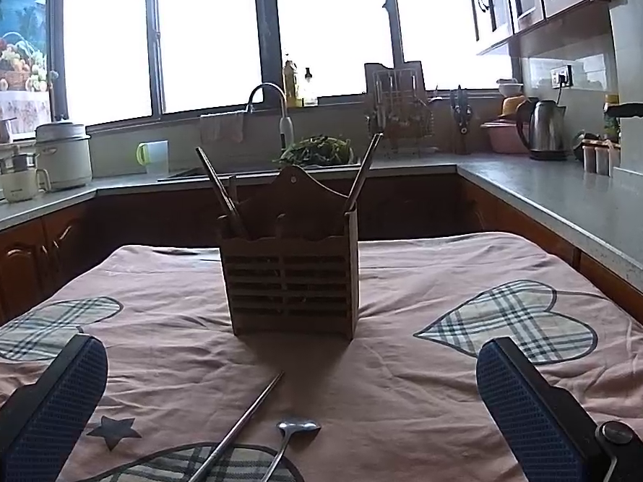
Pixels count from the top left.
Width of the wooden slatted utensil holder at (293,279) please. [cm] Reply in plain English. It measures about 14.9 cm.
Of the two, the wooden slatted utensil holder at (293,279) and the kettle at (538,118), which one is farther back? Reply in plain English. The more distant is the kettle.
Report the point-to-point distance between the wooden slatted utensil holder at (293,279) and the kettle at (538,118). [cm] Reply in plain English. approx 138.5 cm
